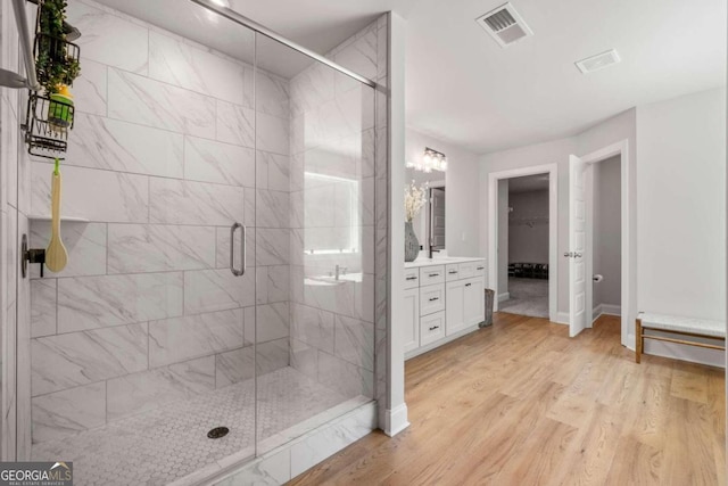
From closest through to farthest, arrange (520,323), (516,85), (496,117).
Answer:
(516,85) → (496,117) → (520,323)

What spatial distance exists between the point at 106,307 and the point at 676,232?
4663 millimetres

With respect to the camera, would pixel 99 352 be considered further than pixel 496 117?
No

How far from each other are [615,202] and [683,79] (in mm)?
2537

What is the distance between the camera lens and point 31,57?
746mm

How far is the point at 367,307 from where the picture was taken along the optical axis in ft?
6.93

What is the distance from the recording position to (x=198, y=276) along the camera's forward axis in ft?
6.98

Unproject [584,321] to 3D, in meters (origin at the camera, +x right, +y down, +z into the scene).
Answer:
(2.84, 1.01, 4.25)

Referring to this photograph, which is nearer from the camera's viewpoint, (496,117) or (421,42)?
(421,42)

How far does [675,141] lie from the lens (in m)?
3.17

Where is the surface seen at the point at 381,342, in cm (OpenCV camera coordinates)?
(11, 61, 203)

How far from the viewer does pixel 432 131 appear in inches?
164

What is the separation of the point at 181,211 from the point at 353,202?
1.09 m

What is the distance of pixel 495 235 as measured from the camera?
16.5ft

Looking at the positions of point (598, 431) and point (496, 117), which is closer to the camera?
point (598, 431)

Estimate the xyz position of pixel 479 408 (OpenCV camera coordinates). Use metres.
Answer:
(0.78, 1.12, 2.24)

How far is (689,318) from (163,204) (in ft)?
14.9

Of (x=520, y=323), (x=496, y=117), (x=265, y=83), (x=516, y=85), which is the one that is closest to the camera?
(x=265, y=83)

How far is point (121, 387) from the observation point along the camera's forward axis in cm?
187

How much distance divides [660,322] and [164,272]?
4.12 m

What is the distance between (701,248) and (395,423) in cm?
330

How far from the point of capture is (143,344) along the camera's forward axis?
1963mm

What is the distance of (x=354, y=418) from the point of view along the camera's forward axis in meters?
1.88
